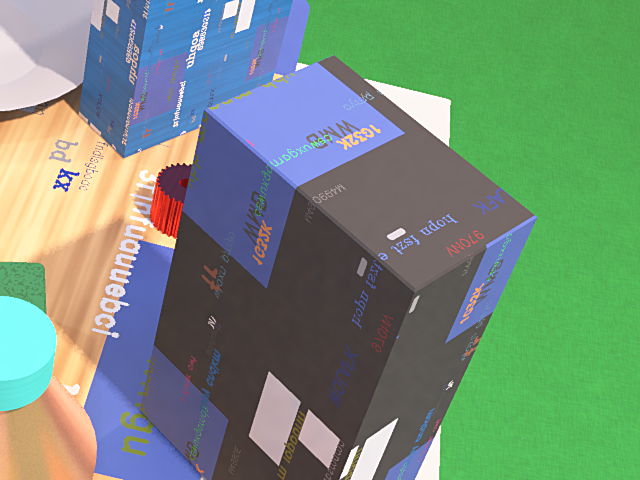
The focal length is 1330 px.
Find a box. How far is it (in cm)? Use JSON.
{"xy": [324, 284], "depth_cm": 43.4}
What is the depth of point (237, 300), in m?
0.472
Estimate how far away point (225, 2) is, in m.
0.637
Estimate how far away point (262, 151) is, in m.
0.434
